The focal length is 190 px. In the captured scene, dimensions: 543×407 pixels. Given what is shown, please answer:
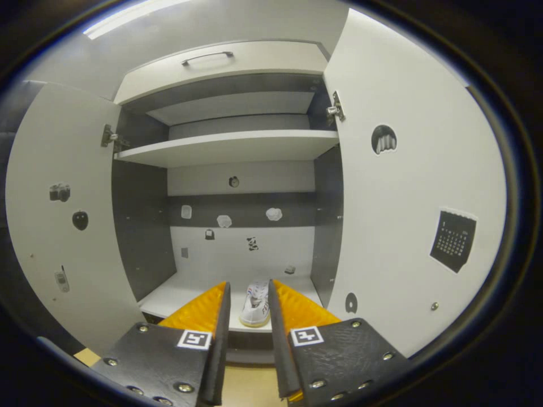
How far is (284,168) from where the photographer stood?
1.917 feet

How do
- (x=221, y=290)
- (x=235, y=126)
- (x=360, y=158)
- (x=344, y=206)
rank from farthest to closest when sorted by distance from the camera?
(x=235, y=126)
(x=344, y=206)
(x=360, y=158)
(x=221, y=290)

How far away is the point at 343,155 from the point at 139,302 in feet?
2.123

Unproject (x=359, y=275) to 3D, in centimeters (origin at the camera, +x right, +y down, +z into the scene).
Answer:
(13.0, 11.3, 21.9)

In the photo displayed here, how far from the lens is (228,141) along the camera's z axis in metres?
0.333

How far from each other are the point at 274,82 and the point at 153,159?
381 millimetres

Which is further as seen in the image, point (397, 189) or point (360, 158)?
point (360, 158)

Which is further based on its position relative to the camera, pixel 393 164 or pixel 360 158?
pixel 360 158

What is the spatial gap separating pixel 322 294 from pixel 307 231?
0.237 m

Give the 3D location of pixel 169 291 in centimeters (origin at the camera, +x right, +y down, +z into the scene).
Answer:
(-31.0, 31.9, 43.7)

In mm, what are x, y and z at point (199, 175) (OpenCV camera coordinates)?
(-242, -111, 576)

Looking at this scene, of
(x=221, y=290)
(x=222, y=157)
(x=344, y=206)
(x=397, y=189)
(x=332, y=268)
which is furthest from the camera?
(x=222, y=157)

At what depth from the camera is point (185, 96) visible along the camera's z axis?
35.4 centimetres

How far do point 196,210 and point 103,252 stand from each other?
0.358m

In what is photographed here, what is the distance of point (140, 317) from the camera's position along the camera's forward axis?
0.302 meters

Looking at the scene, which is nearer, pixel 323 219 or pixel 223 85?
pixel 223 85

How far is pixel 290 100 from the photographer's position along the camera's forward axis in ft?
1.511

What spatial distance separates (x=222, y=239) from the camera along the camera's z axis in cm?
58.2

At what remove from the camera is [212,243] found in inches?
22.90

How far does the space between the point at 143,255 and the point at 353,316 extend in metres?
0.538

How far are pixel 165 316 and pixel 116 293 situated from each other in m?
0.147

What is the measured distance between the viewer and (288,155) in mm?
506

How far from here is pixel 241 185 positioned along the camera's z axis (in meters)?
0.581
